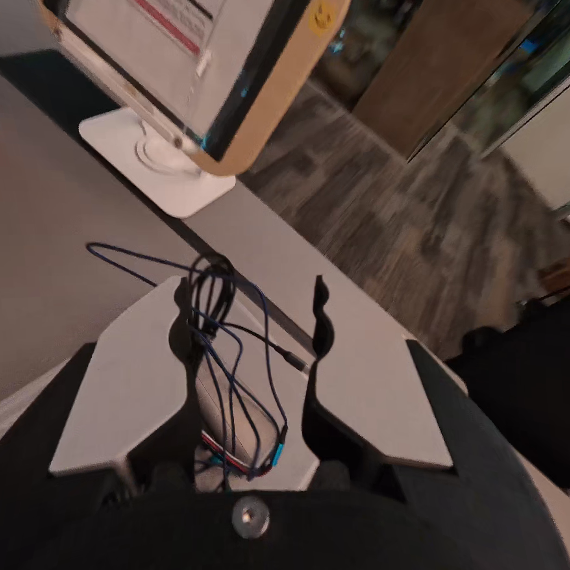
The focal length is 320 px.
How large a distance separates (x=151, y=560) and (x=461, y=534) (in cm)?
4.9

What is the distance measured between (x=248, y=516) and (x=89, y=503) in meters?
0.028

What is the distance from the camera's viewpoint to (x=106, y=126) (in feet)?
1.636

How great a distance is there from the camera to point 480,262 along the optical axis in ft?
7.676

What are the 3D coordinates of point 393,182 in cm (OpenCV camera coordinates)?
(74.9, -72.5, 237.7)

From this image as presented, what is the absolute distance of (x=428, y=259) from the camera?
2072 mm

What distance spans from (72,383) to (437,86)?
8.938 ft

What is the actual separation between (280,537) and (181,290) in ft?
0.289

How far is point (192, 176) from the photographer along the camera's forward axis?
0.531m

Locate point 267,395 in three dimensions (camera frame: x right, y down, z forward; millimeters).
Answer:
(-26, 144, 406)

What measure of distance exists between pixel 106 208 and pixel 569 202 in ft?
14.024

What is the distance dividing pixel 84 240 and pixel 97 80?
34.3 centimetres

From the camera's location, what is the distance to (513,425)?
73.9 cm

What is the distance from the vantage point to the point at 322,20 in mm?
297

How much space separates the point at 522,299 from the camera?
7.663ft

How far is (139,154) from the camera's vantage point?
1.626 feet

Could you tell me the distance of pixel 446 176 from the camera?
2.824 metres

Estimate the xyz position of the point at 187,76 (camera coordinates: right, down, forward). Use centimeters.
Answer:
(-11.0, -22.8, 34.6)
